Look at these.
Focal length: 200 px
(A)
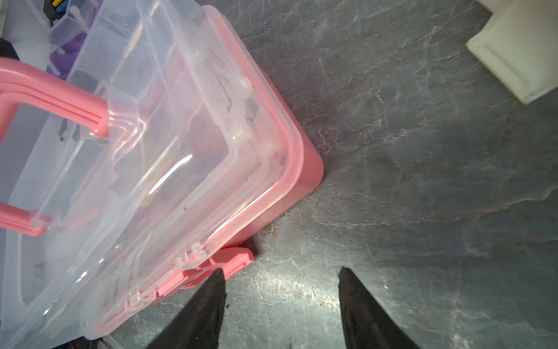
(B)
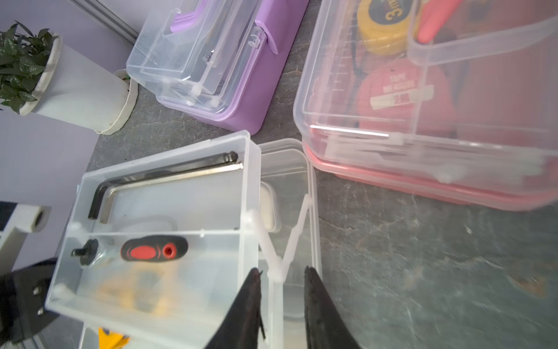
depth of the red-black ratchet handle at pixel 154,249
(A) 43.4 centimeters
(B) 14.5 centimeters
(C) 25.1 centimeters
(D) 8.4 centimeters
(B)
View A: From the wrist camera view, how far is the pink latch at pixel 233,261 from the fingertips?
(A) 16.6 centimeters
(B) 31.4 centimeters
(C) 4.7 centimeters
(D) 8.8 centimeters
(D)
